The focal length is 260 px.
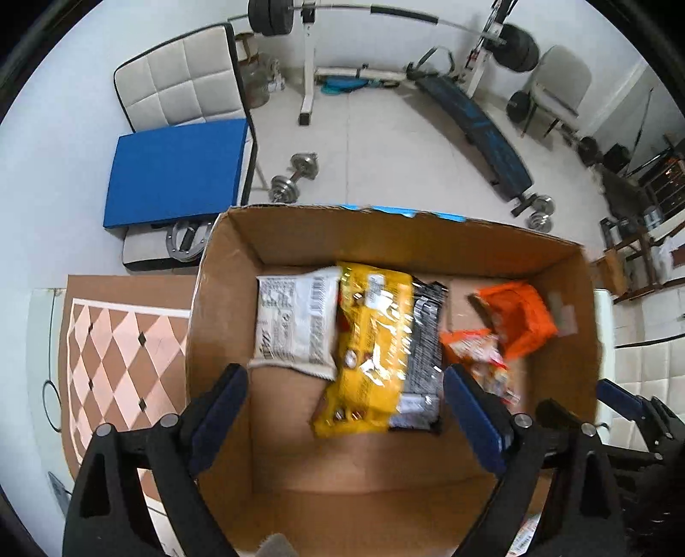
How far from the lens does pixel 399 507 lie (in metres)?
0.18

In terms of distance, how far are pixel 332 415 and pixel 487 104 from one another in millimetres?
2275

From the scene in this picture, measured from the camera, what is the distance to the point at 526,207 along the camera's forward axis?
1152 millimetres

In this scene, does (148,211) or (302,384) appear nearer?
(302,384)

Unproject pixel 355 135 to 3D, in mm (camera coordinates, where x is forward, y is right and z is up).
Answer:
(1248, 59, 836)

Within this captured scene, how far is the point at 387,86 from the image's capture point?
1.39 meters

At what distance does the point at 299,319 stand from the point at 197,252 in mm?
504

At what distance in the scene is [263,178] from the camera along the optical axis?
1.09 meters

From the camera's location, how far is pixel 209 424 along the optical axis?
0.243ft

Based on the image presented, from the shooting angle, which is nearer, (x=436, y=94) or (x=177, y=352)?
(x=177, y=352)

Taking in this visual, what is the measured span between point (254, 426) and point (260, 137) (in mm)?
1449

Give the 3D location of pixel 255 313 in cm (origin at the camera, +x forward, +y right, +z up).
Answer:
(24.7, -8.7, -2.3)

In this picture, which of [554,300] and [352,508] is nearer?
[352,508]

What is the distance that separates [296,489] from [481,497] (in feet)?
0.61

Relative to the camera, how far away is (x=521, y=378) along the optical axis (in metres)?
0.25

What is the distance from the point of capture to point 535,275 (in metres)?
0.25

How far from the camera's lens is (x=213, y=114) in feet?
1.90

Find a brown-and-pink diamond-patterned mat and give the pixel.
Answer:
(114, 355)
